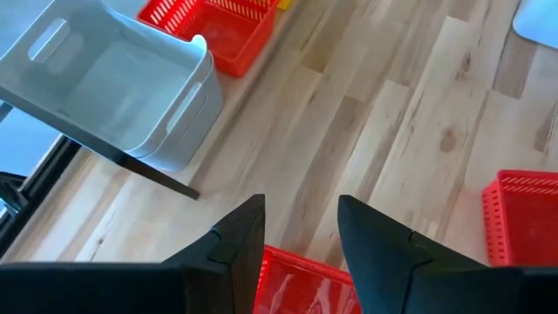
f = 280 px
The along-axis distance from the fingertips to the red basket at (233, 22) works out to 37cm.
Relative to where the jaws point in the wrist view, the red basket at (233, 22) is 11cm up.
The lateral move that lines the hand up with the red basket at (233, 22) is 8cm to the left.
